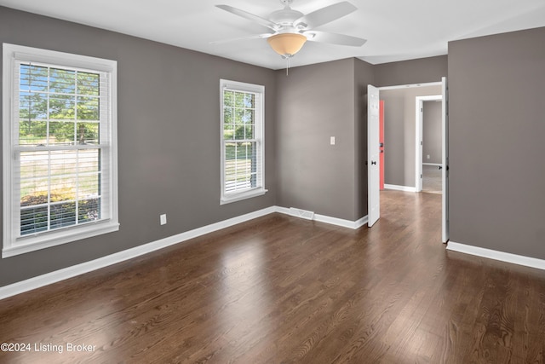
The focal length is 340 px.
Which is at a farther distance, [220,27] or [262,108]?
[262,108]

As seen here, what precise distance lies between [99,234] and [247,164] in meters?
2.48

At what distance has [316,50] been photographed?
430 centimetres

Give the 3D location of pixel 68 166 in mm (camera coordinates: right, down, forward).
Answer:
(-1973, -148, 3268)

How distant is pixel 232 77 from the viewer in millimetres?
4891

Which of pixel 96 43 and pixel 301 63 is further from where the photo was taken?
pixel 301 63

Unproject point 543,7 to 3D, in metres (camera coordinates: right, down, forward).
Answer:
(2.28, -1.47, 2.84)

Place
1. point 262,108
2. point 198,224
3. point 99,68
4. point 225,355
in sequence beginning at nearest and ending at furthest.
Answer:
point 225,355
point 99,68
point 198,224
point 262,108

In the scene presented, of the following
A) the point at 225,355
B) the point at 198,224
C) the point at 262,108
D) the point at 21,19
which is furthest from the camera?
the point at 262,108

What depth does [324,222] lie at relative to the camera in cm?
526

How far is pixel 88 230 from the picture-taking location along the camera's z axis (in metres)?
3.39

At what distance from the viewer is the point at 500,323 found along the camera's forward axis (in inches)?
97.4

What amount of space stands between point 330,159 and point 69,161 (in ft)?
11.2

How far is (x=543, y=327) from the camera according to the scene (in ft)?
7.93

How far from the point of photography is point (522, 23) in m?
3.24

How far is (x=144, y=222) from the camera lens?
3.93m

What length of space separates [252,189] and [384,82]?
264 cm

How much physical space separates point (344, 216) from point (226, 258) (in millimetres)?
2094

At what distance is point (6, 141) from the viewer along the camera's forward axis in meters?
2.83

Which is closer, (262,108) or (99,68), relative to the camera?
(99,68)

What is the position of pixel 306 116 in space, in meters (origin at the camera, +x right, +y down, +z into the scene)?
(0.55, -1.04, 5.36)

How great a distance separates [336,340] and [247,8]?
8.80 feet

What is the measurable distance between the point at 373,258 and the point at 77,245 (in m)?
3.10
